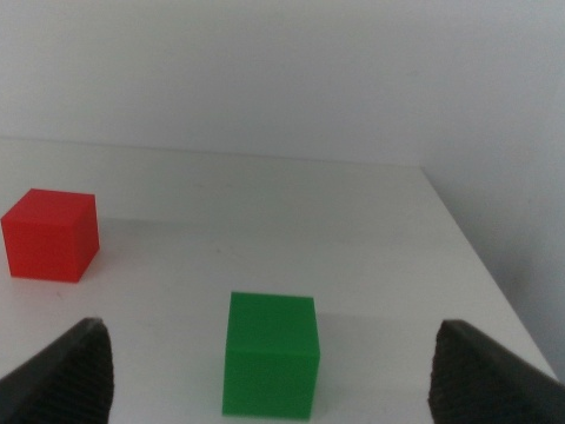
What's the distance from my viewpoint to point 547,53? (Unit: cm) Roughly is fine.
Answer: Estimated at 61 cm.
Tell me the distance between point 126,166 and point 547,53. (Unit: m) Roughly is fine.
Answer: That's roughly 0.48 m.
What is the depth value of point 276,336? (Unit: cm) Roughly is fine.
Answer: That's 29 cm.
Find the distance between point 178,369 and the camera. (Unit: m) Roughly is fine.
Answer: Close to 0.33 m.
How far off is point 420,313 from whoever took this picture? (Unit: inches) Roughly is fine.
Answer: Roughly 16 in from the viewpoint.
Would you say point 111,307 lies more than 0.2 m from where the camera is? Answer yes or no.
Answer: Yes
